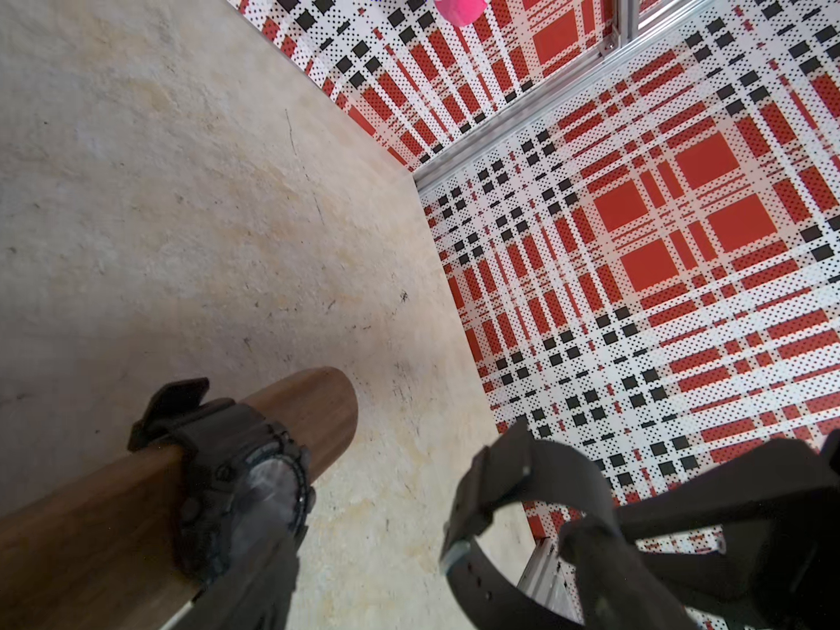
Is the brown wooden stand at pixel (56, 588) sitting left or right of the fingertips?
Should be left.
